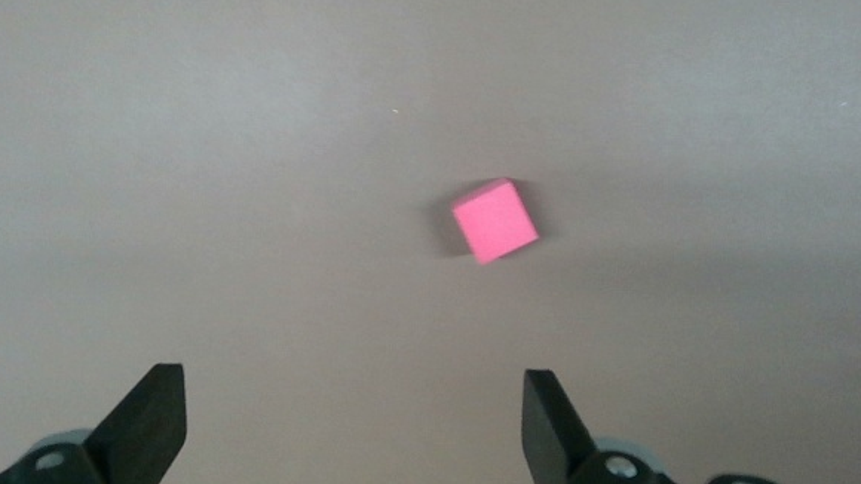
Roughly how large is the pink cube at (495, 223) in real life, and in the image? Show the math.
Real size ≈ 6.5 cm
Edges: (478, 188), (509, 251)
Size in the image = √((509 − 478)² + (251 − 188)²) = 70 px
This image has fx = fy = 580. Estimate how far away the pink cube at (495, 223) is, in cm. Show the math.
Depth = focal length × real size ÷ size in the image = 580 × 6.5 ÷ 70 = 53.9 cm
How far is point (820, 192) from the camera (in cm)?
55.8
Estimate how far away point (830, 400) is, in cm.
57.3
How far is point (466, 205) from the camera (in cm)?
53.8
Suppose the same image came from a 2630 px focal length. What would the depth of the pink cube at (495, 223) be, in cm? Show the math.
Depth = focal length × real size ÷ size in the image = 2630 × 6.5 ÷ 70 = 244.2 cm
